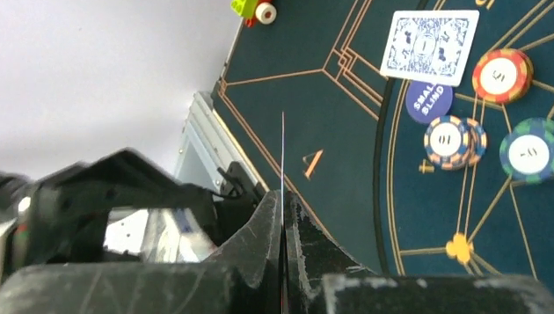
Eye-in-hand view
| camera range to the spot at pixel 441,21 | 0.337 metres |
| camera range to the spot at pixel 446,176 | 0.335 metres |
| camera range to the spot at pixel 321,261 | 0.080 metres |
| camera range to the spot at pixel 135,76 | 0.661 metres |
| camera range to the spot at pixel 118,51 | 0.616 metres |
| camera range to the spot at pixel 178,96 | 0.728 metres |
